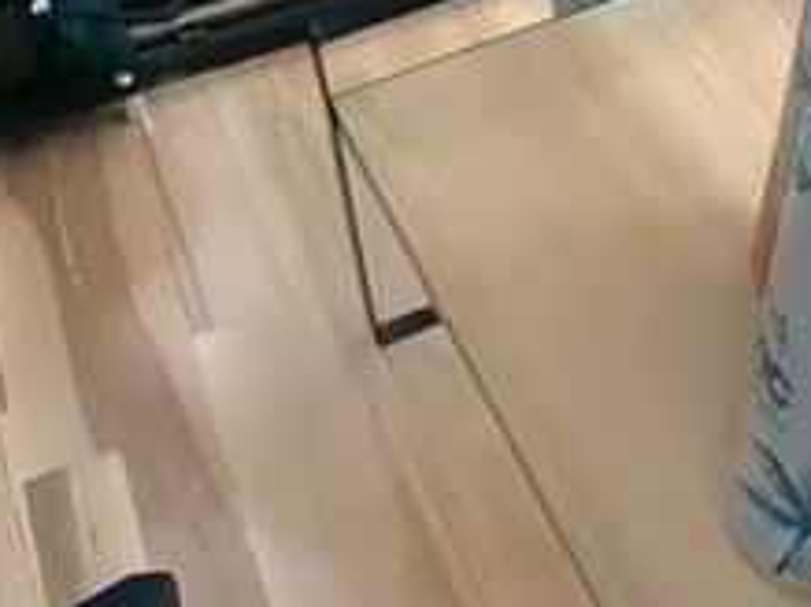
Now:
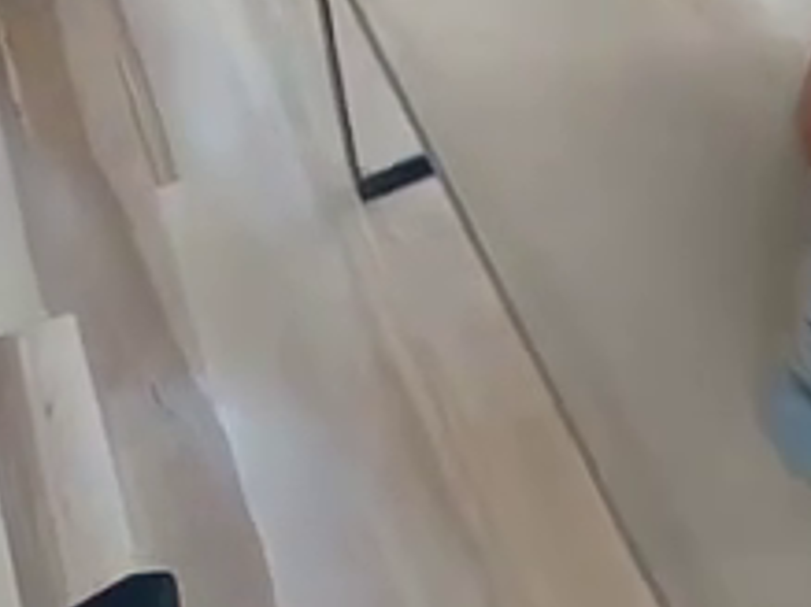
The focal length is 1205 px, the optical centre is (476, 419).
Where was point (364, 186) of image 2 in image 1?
[380, 334]
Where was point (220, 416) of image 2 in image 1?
[251, 541]
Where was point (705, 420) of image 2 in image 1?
[675, 526]
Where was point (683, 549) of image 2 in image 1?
out of view
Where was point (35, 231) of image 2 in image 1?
[84, 378]
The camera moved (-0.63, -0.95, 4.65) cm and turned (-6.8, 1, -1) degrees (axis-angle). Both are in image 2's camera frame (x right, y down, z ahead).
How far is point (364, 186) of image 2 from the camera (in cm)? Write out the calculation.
In image 1: (380, 334)
Lens distortion: small
With the camera's turn undone = (380, 334) rotated by (6.8, -1, 1) degrees = (360, 186)
Disparity in x = 360 - 364 = -4 px, too small to triangulate
Estimated depth ≈ 50.8 cm
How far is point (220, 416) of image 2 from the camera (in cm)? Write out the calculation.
In image 1: (251, 541)
Lens distortion: small
With the camera's turn undone = (251, 541) rotated by (6.8, -1, 1) degrees = (229, 394)
Disparity in y = 394 - 416 = -22 px
Pixels from centre = 394 - 419 = -25 px
Depth = (focal length * move down - pixels from centre * move ahead) / disparity = (1205 * (-0.95) - (-25) * 4.65) / (-22) = (-1144.75 - (-116.25)) / (-22) = -1028.5 / (-22) = 46.8 cm
